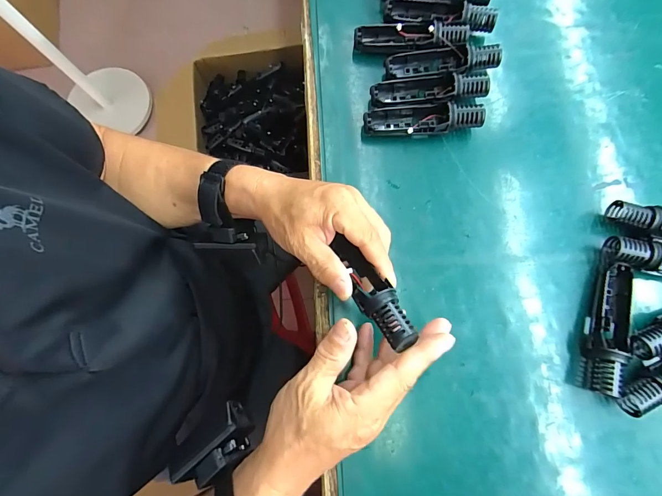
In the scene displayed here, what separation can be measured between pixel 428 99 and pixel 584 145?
178mm

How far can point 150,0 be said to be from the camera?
1.514 m

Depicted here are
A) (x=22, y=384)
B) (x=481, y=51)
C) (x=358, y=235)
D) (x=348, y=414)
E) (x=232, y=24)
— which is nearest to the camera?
(x=22, y=384)

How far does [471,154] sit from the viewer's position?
0.377 meters

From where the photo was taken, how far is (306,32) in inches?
16.29

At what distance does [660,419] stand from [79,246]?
505 millimetres

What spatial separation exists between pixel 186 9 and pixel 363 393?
185.7 cm

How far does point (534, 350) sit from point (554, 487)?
115 millimetres

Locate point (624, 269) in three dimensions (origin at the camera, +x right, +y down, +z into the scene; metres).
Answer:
(0.277, 0.020, 0.330)

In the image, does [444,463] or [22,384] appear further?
[444,463]

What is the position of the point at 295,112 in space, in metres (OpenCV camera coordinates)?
(-0.095, -0.361, 0.931)

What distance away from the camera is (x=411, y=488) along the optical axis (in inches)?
12.03

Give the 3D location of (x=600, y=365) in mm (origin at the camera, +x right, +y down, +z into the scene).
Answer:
(237, 103, 307)

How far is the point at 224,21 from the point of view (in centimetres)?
157.1

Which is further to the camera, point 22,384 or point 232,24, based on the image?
point 232,24

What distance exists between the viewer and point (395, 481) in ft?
1.005

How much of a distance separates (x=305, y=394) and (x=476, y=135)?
12.51 inches

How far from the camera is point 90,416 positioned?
22.5cm

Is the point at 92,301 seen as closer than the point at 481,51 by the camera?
Yes

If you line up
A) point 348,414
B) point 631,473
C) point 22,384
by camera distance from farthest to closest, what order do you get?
point 631,473
point 348,414
point 22,384

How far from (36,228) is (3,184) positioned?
0.098 feet

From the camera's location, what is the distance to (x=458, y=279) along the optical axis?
1.134 ft

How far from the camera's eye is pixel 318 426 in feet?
0.772
